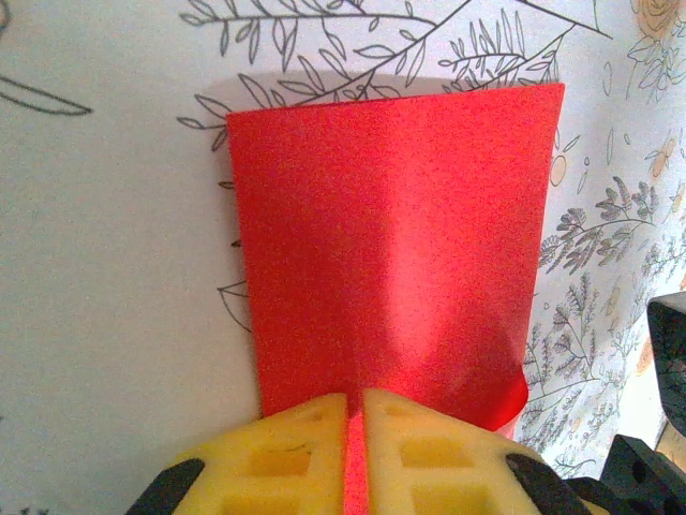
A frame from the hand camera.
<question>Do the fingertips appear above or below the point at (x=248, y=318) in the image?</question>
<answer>below</answer>
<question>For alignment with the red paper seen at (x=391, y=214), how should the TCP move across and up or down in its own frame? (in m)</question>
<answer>right 0.007, then up 0.043</answer>
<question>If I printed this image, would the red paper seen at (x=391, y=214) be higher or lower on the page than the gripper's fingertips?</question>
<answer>higher</answer>
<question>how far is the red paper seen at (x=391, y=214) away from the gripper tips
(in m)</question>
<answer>0.045</answer>
